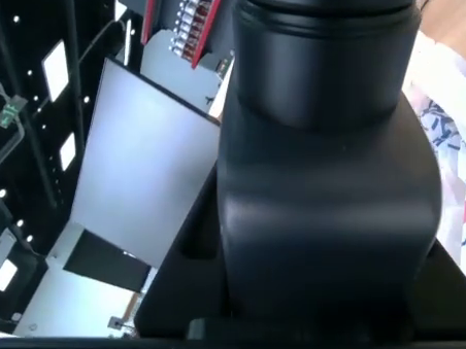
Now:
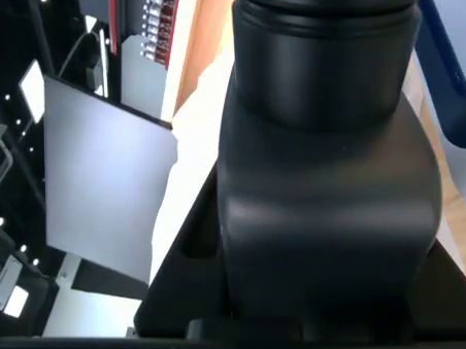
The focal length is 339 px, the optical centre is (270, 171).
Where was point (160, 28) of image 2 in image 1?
[192, 26]
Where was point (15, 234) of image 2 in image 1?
[14, 207]
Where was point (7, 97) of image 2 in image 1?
[30, 72]
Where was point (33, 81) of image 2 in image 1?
[55, 61]
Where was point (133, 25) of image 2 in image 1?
[166, 20]
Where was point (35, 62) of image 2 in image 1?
[61, 42]
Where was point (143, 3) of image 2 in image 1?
[180, 0]
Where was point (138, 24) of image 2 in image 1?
[171, 19]
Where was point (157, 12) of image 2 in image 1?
[192, 11]
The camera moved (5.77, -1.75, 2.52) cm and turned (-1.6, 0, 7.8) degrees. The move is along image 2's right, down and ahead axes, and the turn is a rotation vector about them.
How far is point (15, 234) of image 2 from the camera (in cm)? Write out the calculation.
Same point in image 1: (14, 207)
Lens distortion: small
With the camera's turn undone = (14, 207) rotated by (1.6, 0, -7.8) degrees = (22, 232)
Disparity in x = 22 - 15 = 7 px, too small to triangulate
Depth ≈ 372.5 cm
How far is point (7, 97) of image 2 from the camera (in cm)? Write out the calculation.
Same point in image 1: (30, 72)
Lens distortion: small
With the camera's turn undone = (30, 72) rotated by (1.6, 0, -7.8) degrees = (16, 96)
Disparity in x = 16 - 7 = 9 px, too small to triangulate
Depth ≈ 326.4 cm
